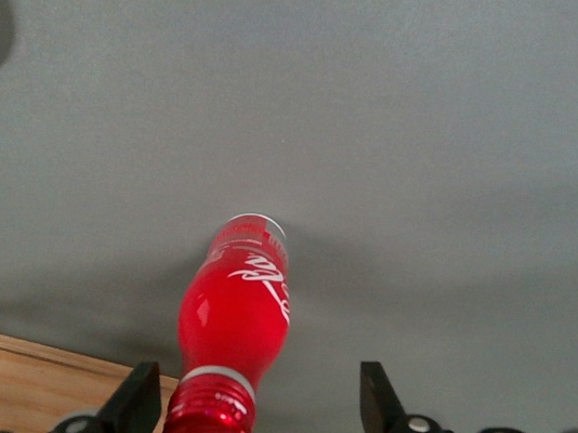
How far from the camera would you say the upright coke bottle at (x=235, y=319) is? Use a full sentence. Along the camera's viewing axis, the upright coke bottle at (x=235, y=319) is 15.7 centimetres out.
In the actual world, the upright coke bottle at (x=235, y=319) is how far from point (x=273, y=44)? Use a full sentence. The distance from the upright coke bottle at (x=235, y=319) to point (x=273, y=44) is 18.3 centimetres.
Range to point (x=273, y=44)? Use a full sentence. From the viewpoint of this photo, point (x=273, y=44) is 26.5 centimetres away.
Kindly provide the distance between point (x=541, y=26) and point (x=142, y=332). Use a full sentence. The actual distance between point (x=541, y=26) and point (x=142, y=332) is close to 34.5 centimetres.
Guess how far point (x=520, y=78) is from the lens. Use a full sentence. The camera sees point (x=520, y=78) at a depth of 27.7 centimetres.
Give me the direct distance from point (x=288, y=357) to point (x=520, y=78). Use a full sentence. The direct distance between point (x=288, y=357) and point (x=520, y=78) works out to 25.5 centimetres.
Can you tell how much farther the camera is from point (x=541, y=26) than from point (x=236, y=239)? Use a full sentence. The difference in camera distance, point (x=541, y=26) minus point (x=236, y=239), is 3.8 centimetres.
Find the distance between point (x=142, y=332) and the camera. Use a full sentence. The image puts point (x=142, y=332) at a depth of 31.1 centimetres.
